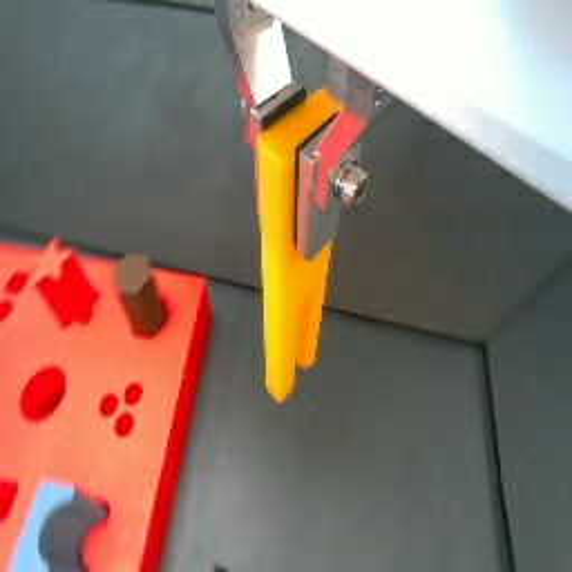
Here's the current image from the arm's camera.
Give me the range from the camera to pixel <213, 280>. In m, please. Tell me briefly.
The camera's distance to pixel <213, 280> comes out to 0.405 meters.
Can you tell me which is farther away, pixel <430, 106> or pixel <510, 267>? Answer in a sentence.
Of pixel <430, 106> and pixel <510, 267>, the camera is farther from pixel <510, 267>.
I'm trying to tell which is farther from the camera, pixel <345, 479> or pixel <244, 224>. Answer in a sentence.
As for pixel <345, 479> and pixel <244, 224>, the farther away is pixel <244, 224>.
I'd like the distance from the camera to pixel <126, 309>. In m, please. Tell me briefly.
From the lens, pixel <126, 309> is about 0.289 meters away.
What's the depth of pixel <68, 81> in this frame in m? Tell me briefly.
The depth of pixel <68, 81> is 0.385 meters.
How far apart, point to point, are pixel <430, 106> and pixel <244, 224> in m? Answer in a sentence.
The direct distance between pixel <430, 106> and pixel <244, 224> works out to 0.319 meters.
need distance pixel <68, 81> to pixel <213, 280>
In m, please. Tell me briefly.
The distance of pixel <68, 81> from pixel <213, 280> is about 0.231 meters.
